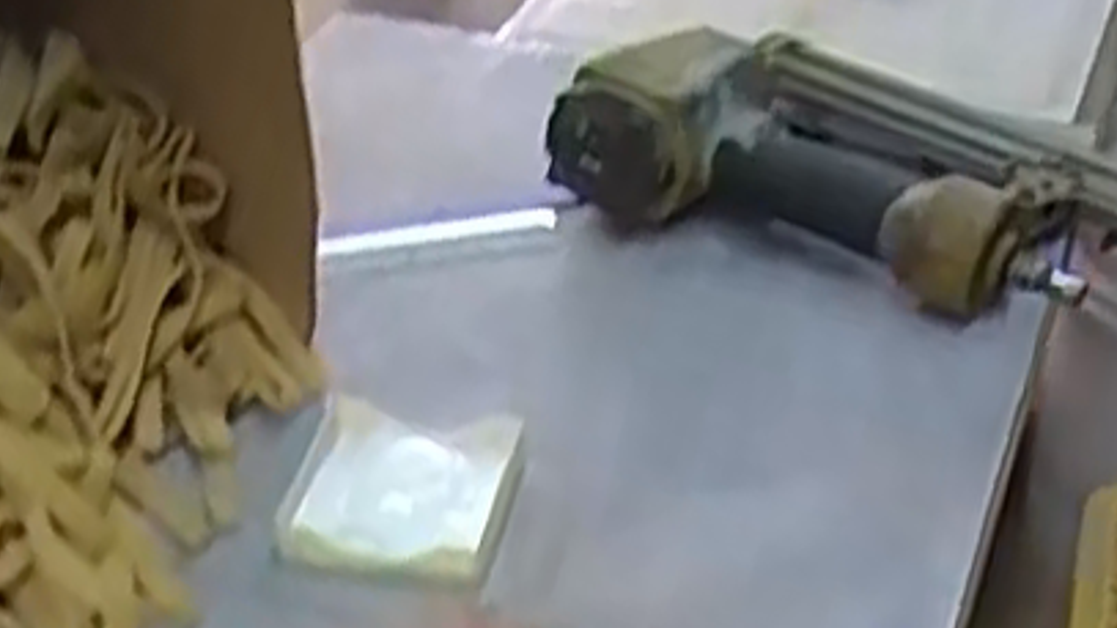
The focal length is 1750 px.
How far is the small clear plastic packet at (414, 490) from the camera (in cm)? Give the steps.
Edge pixels: (295, 475), (512, 502)
Actual span ≈ 7.9 cm
Span in the image = √((512 − 295)² + (502 − 475)²) = 219 px
Distance from the camera = focal length × actual span / span in the image = 1750 × 7.9 / 219 = 63.1 cm
